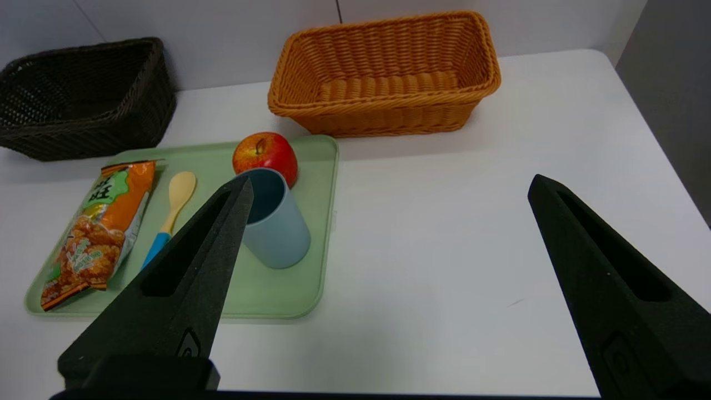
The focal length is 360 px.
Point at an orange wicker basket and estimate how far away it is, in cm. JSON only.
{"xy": [391, 76], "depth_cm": 58.5}
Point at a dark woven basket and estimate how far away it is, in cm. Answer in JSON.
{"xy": [87, 96], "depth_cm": 66.5}
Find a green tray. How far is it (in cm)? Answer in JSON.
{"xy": [273, 293], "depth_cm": 39.8}
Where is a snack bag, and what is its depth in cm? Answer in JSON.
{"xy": [102, 234], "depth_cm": 43.7}
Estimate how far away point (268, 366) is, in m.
0.353
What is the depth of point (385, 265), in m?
0.397
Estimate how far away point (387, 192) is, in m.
0.456
